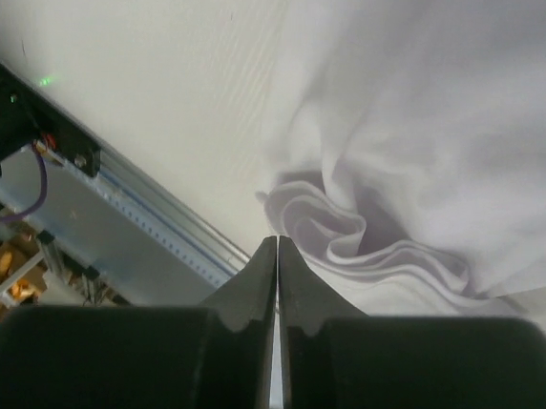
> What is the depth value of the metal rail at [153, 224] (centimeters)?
47.3 cm or so.
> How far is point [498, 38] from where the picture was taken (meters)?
Point [498, 38] sits about 0.147 m away.
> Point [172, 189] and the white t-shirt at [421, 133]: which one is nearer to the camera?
Pretty sure it's the white t-shirt at [421, 133].
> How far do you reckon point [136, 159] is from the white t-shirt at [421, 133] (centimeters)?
28.8 cm or so.
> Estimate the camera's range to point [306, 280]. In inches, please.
Roughly 3.8 in.
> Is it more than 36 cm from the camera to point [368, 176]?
No
